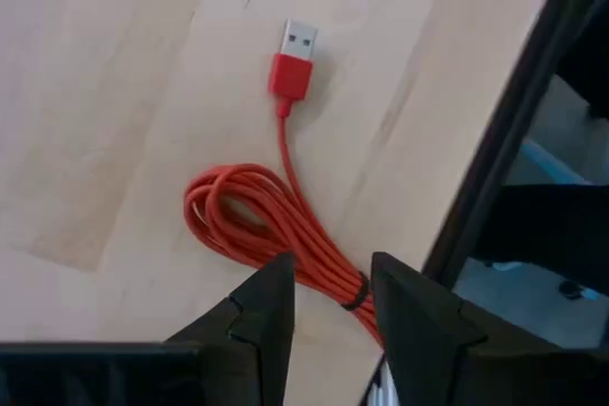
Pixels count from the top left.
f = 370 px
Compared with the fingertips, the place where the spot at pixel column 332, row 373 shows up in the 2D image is lower.
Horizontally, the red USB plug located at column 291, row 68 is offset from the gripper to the left.
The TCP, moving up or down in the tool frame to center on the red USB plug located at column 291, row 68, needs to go 0.057 m up.
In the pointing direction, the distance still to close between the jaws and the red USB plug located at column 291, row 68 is 0.061 m.
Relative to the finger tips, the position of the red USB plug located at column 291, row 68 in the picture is higher.
